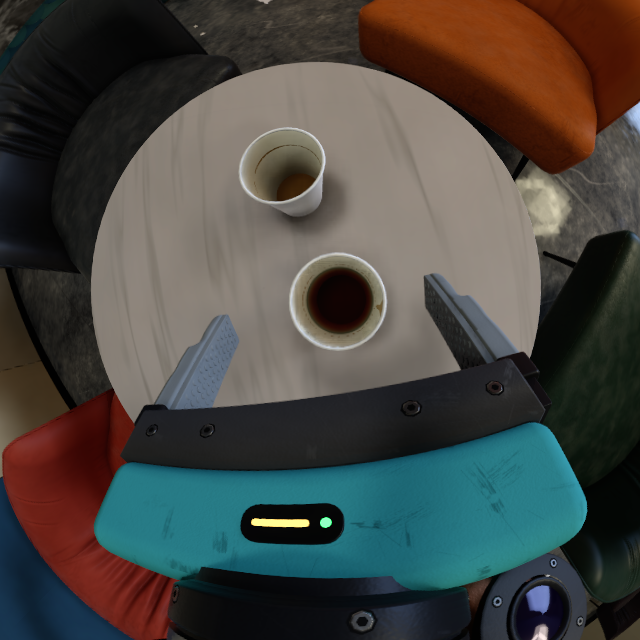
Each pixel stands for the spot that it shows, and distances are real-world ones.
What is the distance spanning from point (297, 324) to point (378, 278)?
6.7cm

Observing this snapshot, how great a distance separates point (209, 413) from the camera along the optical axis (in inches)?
2.72

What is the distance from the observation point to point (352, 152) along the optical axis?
0.844ft

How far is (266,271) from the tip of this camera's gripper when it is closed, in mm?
148

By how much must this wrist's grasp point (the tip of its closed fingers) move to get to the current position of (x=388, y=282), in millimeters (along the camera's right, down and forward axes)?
(65, -31, 114)

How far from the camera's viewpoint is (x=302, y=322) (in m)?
0.214

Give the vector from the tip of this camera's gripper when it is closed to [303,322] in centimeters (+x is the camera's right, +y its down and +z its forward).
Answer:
(-1.6, 0.8, 6.3)

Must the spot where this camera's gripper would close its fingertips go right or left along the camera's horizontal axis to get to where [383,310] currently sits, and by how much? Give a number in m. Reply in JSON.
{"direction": "right", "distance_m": 0.042}

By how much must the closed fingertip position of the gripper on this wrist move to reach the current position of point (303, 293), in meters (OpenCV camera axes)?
(-0.016, -0.016, 0.073)

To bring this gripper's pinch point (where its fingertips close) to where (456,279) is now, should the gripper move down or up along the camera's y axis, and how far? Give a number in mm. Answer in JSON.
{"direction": "up", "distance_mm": 36}

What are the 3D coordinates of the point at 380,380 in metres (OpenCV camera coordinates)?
(0.062, 0.062, 0.278)

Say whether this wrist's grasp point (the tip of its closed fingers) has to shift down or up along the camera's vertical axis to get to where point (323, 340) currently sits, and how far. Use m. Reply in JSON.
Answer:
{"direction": "down", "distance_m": 0.021}

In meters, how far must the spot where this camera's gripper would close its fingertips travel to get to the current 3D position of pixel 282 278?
0.139

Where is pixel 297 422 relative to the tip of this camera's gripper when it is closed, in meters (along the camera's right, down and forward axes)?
(-0.008, 0.029, -0.092)

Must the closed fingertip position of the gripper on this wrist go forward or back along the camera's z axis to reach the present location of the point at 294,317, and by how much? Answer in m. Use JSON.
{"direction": "forward", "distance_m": 0.050}

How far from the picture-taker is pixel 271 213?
0.275 meters

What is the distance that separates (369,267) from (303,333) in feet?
0.221

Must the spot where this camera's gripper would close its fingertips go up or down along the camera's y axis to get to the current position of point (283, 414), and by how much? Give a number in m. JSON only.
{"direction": "down", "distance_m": 0.029}

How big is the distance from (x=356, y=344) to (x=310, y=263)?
0.220 ft

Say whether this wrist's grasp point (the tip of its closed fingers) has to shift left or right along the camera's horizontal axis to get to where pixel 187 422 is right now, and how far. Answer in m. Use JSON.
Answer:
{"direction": "left", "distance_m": 0.040}
